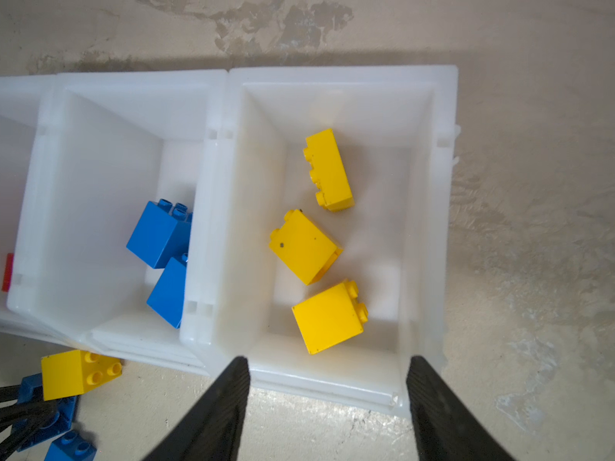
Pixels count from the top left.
Which side edge of the image, right or left, would the bigger yellow square brick at (75, 372) reach first if pushed sideways along the shortest route out? Return JSON.
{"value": "left"}
Reading the picture as a north-up map, is the small blue lego at (160, 239) further south than the bigger yellow square brick at (75, 372)? Return JSON.
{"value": "no"}
